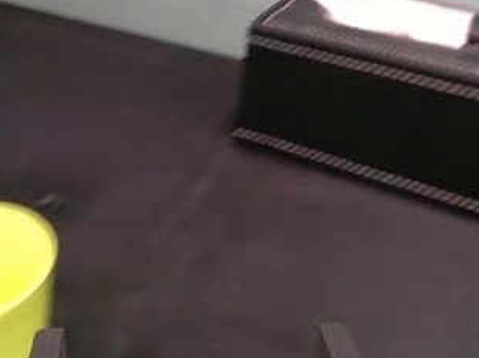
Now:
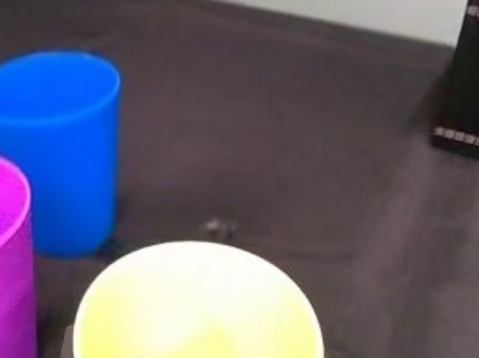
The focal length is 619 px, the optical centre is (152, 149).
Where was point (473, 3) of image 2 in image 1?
[253, 35]
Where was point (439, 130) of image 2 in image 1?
[238, 131]
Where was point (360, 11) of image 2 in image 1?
[228, 36]
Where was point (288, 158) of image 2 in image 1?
[120, 151]
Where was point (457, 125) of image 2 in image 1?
[252, 127]
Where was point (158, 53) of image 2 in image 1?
[31, 66]
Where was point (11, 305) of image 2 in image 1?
out of view
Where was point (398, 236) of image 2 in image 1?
[191, 208]
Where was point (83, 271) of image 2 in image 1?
out of view
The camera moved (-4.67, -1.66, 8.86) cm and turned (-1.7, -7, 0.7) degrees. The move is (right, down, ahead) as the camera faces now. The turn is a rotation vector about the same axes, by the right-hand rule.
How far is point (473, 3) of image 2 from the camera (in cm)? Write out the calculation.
Same point in image 1: (253, 35)
Lens distortion: small
With the camera's turn undone = (253, 35) rotated by (1.7, 7, -0.7) degrees = (332, 11)
Disparity in x = 332 - 473 = -141 px
Pixels from centre = 332 - 152 = 180 px
Depth = (focal length * move right - pixels from centre * move ahead) / disparity = (619 * (-4.67) - 180 * 8.86) / (-141) = (-2890.73 - 1594.8) / (-141) = -4485.53 / (-141) = 31.8 cm
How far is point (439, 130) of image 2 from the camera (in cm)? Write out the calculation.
Same point in image 1: (238, 131)
Lens distortion: small
With the camera's turn undone = (238, 131) rotated by (1.7, 7, -0.7) degrees = (317, 110)
Disparity in x = 317 - 439 = -122 px
Pixels from centre = 317 - 152 = 165 px
Depth = (focal length * move right - pixels from centre * move ahead) / disparity = (619 * (-4.67) - 165 * 8.86) / (-122) = (-2890.73 - 1461.9) / (-122) = -4352.63 / (-122) = 35.7 cm
